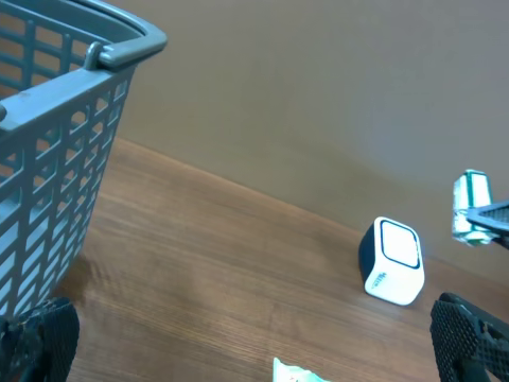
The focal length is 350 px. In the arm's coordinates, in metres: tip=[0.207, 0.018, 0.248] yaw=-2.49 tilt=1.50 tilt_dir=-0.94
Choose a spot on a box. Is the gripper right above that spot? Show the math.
Box: at (467, 204)
Where the gripper would land: below the image
Gap right in the image ≈ 0.312 m
Gap up in the image ≈ 0.313 m
Image right, in the arm's axes = (cos(yaw), sin(yaw)) = (cos(-2.49), sin(-2.49)) = (-0.795, -0.606)
Image up, in the arm's axes = (-sin(yaw), cos(yaw)) = (0.606, -0.795)
Move = gap right · image right + gap up · image up = 0.312 · (-0.795, -0.606) + 0.313 · (0.606, -0.795) = (-0.058, -0.438) m
New position = tip + move = (0.207, 0.018) + (-0.058, -0.438) = (0.149, -0.420) m
Length of the move = √((-0.058)² + (-0.438)²) = 0.442 m
Lined up (within 0.02 m)? 0.442 ≥ 0.02, so no
